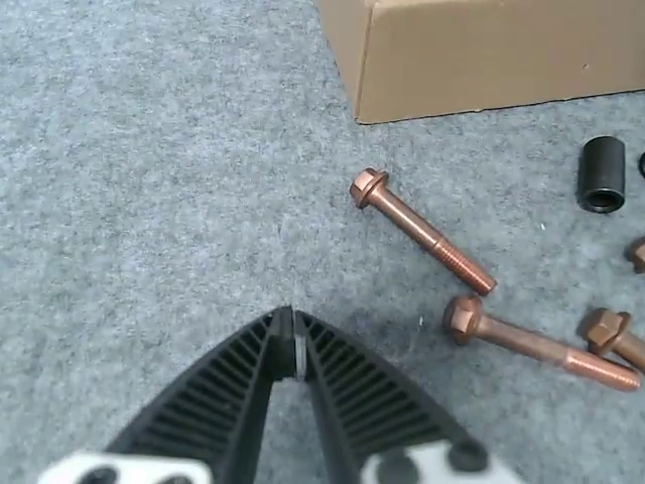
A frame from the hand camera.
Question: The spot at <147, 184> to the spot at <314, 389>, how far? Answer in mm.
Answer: Best guess: 149 millimetres.

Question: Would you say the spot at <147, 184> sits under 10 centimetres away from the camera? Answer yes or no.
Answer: No

